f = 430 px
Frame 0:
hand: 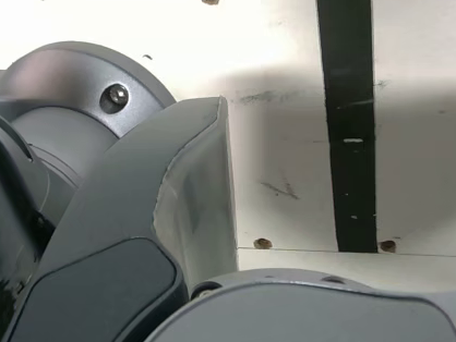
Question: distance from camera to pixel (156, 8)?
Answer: Roughly 17.2 cm from the viewpoint.

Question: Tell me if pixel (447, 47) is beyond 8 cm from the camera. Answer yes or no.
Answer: yes

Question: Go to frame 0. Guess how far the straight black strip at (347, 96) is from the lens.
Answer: About 17.7 cm from the camera.

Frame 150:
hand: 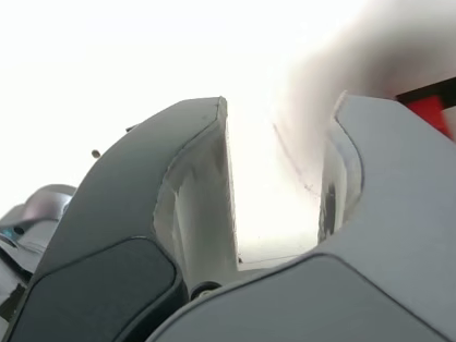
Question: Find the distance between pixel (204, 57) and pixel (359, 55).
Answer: approx 9.8 cm

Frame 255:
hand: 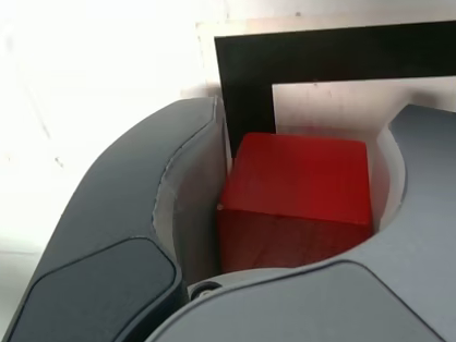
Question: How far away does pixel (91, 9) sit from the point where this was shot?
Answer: Estimated at 14.3 cm.

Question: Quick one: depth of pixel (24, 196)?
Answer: The camera is 20.4 cm from pixel (24, 196).

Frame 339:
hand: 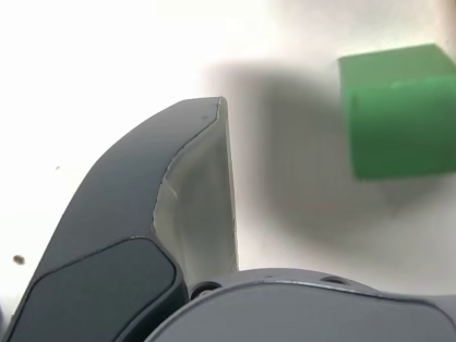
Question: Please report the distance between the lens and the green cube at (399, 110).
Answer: 15.0 cm or so.

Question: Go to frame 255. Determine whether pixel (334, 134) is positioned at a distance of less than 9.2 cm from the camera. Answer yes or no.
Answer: no

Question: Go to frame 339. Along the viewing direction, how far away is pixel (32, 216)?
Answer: Looks like 26.9 cm.

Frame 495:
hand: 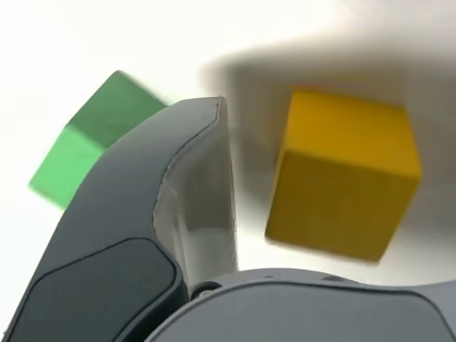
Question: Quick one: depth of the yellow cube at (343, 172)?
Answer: It's roughly 12.2 cm from the lens.

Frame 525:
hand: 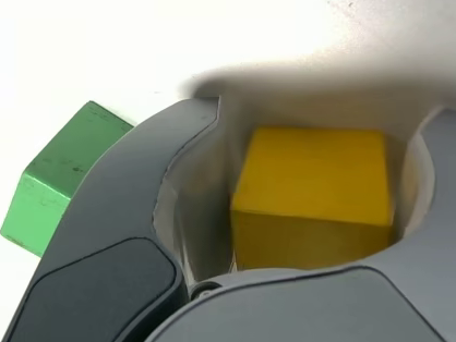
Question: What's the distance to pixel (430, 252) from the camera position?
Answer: It's about 6.4 cm away.

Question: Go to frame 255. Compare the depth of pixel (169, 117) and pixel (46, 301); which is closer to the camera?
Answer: Pretty sure it's pixel (46, 301).

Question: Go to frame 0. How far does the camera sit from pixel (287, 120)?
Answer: Depth: 18.9 cm.

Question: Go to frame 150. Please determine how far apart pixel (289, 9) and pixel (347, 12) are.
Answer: 3.3 cm

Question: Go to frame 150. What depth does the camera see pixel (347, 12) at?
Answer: About 23.9 cm from the camera.

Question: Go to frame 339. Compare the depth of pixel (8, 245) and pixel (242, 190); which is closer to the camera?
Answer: That's pixel (242, 190).

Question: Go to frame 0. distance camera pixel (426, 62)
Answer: That's 16.2 cm.

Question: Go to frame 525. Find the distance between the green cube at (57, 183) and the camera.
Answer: Somewhere near 12.6 cm.

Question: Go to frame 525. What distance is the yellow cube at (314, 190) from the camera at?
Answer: It's about 11.2 cm away.

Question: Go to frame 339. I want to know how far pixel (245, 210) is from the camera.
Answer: About 23.8 cm from the camera.

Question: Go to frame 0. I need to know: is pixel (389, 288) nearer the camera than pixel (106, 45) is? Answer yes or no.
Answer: no

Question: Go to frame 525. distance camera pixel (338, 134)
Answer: It's roughly 13.2 cm from the lens.

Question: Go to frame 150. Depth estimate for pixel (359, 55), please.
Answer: That's 25.0 cm.

